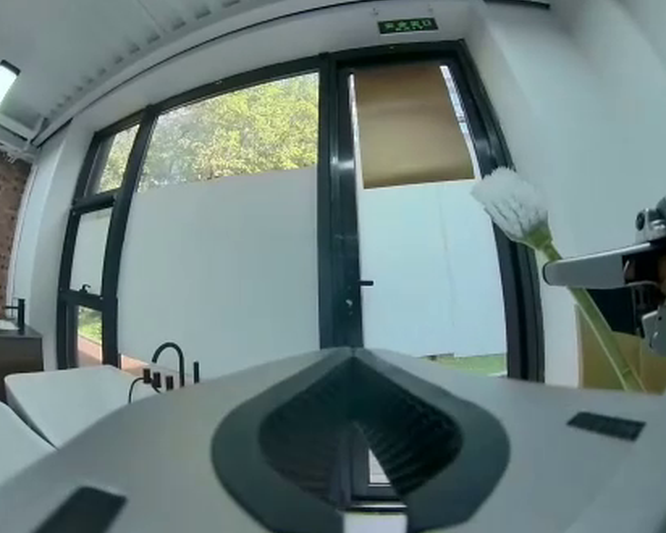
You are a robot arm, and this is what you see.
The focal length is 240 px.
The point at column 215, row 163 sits 1.61 m from the camera.
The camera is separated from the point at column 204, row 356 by 1.44 m.
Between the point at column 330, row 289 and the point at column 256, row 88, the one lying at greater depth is the point at column 256, row 88.
